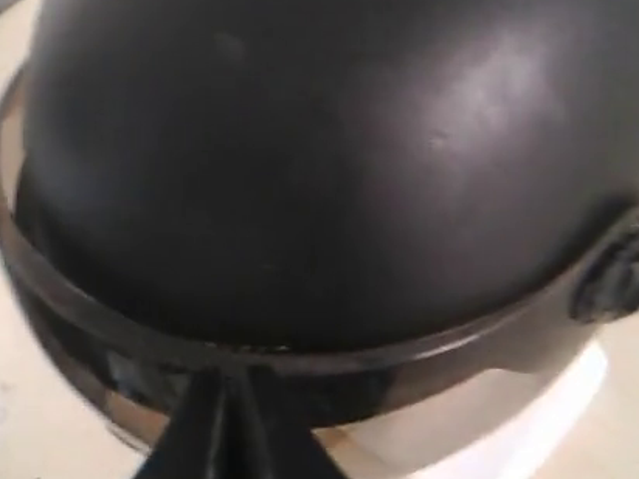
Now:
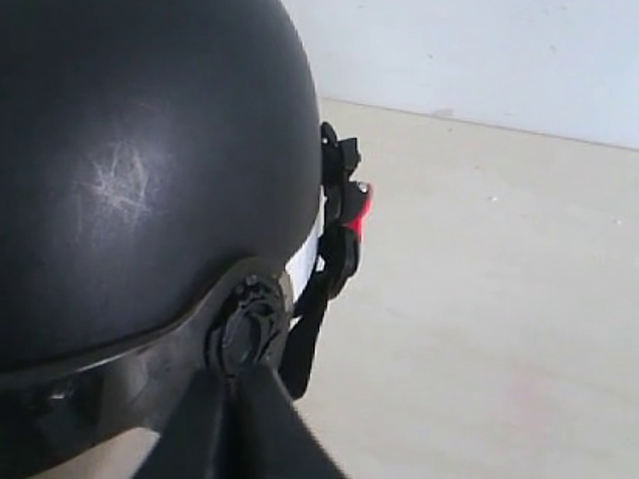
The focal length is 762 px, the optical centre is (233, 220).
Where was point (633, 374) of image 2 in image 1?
out of view
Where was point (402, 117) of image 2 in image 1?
out of view
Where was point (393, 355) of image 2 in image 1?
out of view
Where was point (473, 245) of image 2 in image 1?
out of view
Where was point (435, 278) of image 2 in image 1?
out of view
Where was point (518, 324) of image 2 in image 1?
out of view
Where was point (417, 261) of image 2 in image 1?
out of view
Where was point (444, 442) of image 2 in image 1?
out of view
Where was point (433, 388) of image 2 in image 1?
out of view
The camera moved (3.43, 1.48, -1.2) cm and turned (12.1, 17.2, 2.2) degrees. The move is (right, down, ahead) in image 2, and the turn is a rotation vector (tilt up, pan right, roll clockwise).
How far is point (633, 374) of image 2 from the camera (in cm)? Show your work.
In image 1: out of view, so can't triangulate
Estimated depth: about 51.1 cm
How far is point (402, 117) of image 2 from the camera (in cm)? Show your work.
In image 1: out of view, so can't triangulate
Estimated depth: about 73.3 cm
